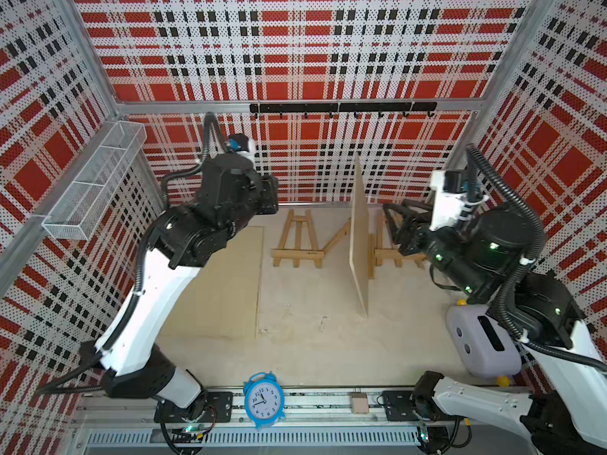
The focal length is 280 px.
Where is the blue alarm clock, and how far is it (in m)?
(264, 401), 0.735 m
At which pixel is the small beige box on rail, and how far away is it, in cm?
(360, 404), 74.9 cm
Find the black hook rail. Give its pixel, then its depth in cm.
(355, 107), 90.2 cm
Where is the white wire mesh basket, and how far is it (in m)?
(83, 205), 0.719 m
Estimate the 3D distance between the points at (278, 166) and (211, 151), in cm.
26.4
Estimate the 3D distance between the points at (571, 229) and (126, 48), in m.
1.240
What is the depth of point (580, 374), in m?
0.347
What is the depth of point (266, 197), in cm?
50.6
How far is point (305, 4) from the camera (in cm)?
72.1
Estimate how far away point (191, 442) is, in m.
0.720
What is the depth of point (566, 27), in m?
0.668
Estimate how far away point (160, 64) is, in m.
0.828
